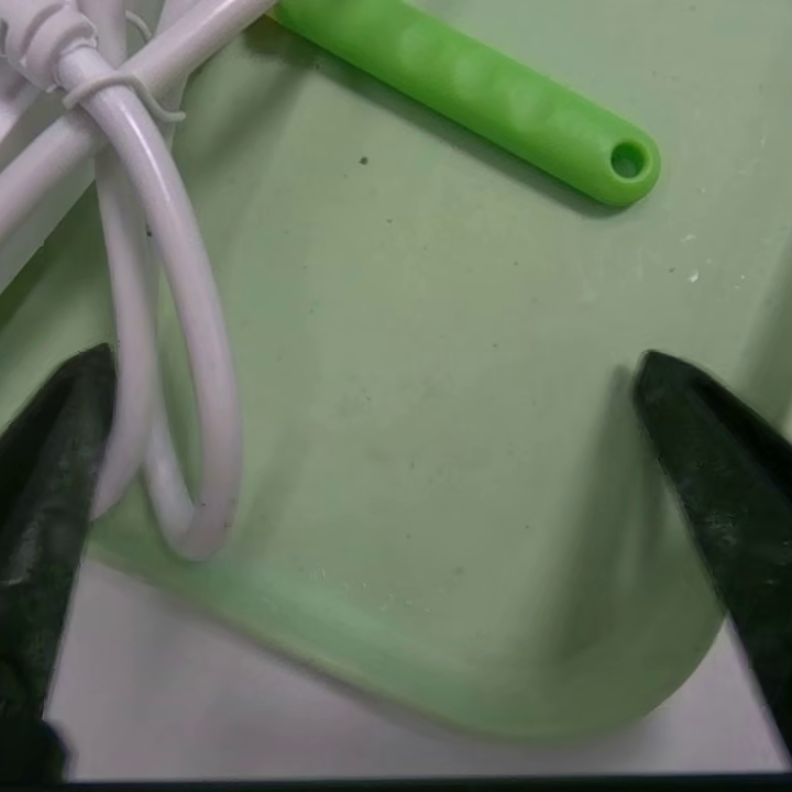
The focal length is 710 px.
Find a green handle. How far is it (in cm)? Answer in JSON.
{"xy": [488, 91], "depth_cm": 12.8}
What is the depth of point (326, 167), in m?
0.138
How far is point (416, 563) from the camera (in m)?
0.129
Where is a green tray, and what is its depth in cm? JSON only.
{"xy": [460, 562], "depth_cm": 12.9}
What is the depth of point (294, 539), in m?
0.132
